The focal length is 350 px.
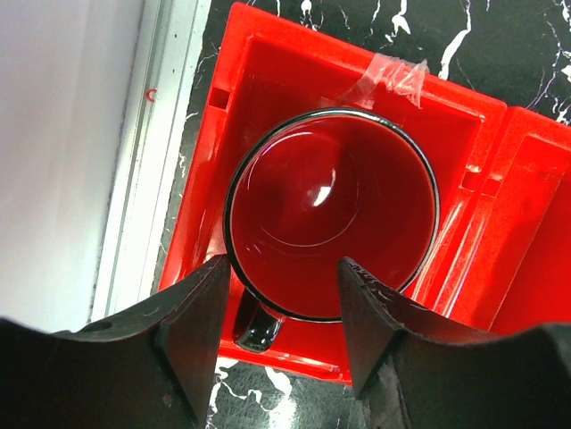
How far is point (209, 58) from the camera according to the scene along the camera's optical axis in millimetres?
201

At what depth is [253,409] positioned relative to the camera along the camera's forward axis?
261 mm

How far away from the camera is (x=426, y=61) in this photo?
0.695 feet

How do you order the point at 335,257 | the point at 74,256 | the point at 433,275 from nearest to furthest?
the point at 433,275
the point at 335,257
the point at 74,256

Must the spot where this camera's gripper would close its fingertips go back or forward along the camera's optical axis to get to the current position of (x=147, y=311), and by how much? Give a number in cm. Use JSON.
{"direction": "back", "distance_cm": 6.5}

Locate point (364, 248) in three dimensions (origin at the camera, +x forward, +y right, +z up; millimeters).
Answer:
(190, 42, -17)

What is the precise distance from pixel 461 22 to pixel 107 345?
24.8 cm

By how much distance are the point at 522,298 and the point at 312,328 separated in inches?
5.87

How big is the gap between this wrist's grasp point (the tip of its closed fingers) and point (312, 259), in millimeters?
55

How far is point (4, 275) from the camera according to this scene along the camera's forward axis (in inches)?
6.09

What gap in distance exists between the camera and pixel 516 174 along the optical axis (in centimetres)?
23.1

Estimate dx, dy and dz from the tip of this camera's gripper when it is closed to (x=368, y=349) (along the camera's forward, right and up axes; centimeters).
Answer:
(-5.5, 2.4, -1.7)

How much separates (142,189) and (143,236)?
3.7 centimetres

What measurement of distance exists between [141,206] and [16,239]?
0.112 meters

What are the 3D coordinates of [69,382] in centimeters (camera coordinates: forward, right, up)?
(4.6, -2.9, -2.2)

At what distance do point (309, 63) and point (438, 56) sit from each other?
120 mm

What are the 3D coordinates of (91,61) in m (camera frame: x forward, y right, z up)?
(0.185, -0.105, 0.084)

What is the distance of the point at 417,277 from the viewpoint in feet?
0.527

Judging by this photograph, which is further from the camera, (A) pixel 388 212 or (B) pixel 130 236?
(B) pixel 130 236

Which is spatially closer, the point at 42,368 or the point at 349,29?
the point at 42,368

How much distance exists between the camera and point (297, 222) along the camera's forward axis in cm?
21.2

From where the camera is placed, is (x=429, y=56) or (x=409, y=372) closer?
(x=409, y=372)

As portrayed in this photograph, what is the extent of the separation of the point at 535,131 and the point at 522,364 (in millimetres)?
144

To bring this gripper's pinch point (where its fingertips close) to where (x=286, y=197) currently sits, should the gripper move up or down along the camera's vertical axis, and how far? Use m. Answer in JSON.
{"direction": "up", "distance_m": 0.032}

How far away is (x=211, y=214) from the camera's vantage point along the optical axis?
0.158 metres

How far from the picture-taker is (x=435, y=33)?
209mm

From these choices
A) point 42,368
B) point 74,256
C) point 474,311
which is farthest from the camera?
point 474,311
